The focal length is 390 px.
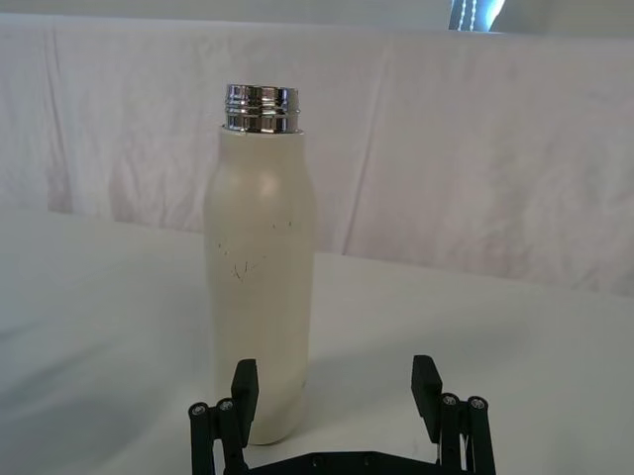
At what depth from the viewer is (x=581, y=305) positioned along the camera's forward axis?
477 millimetres

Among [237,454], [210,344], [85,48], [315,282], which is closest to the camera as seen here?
[237,454]

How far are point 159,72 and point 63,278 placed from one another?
1.128ft

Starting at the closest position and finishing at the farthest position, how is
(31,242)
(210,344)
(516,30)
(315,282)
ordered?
(210,344) → (315,282) → (31,242) → (516,30)

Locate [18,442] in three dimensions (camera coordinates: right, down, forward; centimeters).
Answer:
(-19.6, 13.0, 25.2)

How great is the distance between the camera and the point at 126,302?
0.417 m

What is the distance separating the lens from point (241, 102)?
0.194m

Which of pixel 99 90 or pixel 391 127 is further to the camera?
pixel 99 90

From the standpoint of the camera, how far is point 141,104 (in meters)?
0.626

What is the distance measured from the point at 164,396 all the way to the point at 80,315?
0.160 meters

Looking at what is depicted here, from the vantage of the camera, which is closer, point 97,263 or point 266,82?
point 97,263

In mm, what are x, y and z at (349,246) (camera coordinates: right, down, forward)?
(45, 5, 620)

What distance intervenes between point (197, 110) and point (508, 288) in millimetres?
522

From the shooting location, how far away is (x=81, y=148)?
2.235ft

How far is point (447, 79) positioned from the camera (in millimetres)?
515

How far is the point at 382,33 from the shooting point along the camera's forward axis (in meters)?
0.513

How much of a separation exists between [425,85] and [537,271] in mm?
320

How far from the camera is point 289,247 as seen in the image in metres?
0.214

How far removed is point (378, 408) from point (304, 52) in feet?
1.531

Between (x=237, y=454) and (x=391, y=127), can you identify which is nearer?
(x=237, y=454)

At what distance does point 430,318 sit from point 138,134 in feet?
1.790

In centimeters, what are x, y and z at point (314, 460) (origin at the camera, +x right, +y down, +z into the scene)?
(-0.2, 7.4, 13.2)

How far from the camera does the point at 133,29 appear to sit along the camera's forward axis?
59.0cm
